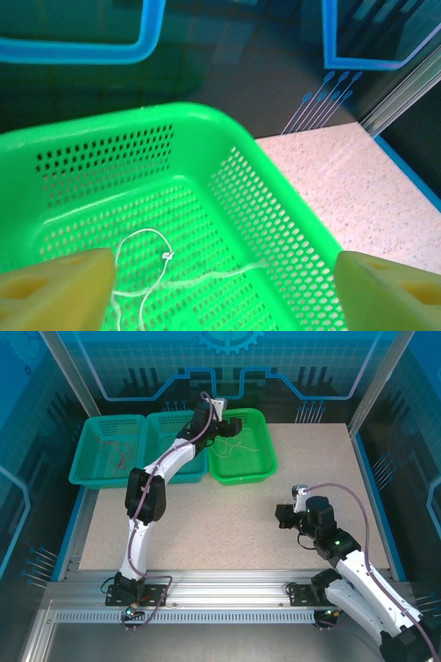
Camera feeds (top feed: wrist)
Q: Tell me whether the jaws would still fall short of the bright green perforated plastic basket near (172,114) once pushed 300 mm along their axis.
A: No.
Q: How far do I shift left or right to line up with the bright green perforated plastic basket near (172,114) (millimetres)?
A: Left 55 mm.
